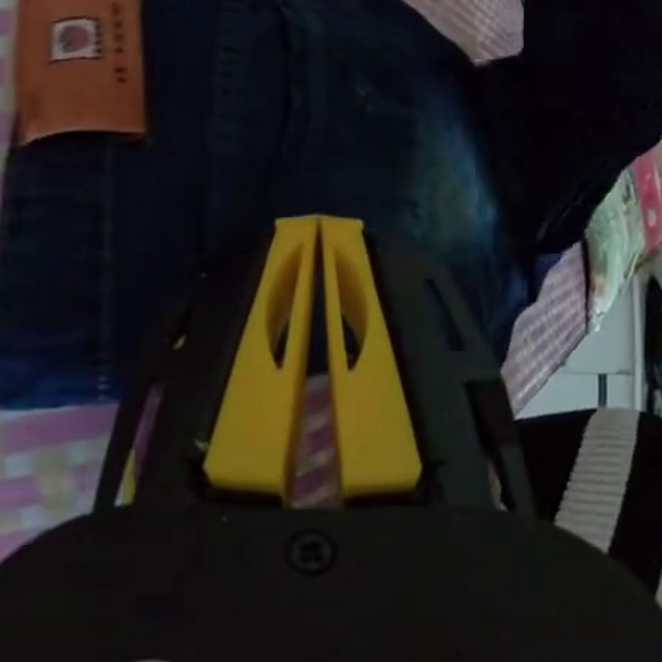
Say whether point column 395, row 166 sits closer to the lens than point column 5, row 160 does.
Answer: No.
Point column 453, row 576 is how far from the camera, in cm? No need to be exact. Don't use digits.
Answer: Five centimetres.
the depth at point column 267, row 283, in cm? No need to be exact. Don't use digits.
Answer: Ten centimetres.
